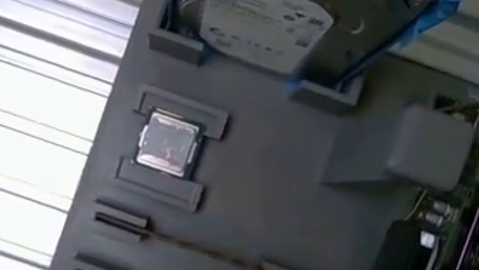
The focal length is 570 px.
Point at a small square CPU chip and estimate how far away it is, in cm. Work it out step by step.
Location: (168, 140)
Edge pixels: (142, 134), (196, 152)
Apparent size = sqrt((196 - 142)^2 + (152 - 134)^2) = 57 px
Physical size: about 3.5 cm
Depth = focal length * physical size / apparent size = 570 * 3.5 / 57 = 35.0 cm
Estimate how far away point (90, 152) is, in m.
0.36
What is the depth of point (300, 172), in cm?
35.7
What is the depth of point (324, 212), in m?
0.36
